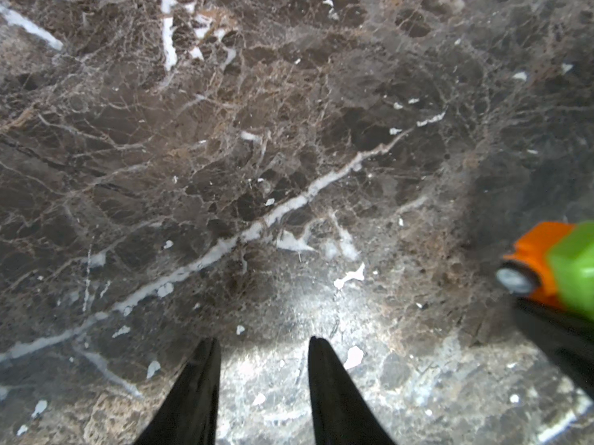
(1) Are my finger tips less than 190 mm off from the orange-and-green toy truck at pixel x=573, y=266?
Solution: Yep
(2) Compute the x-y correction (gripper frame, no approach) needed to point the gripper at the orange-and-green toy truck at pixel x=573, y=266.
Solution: Right by 104 mm / up by 27 mm
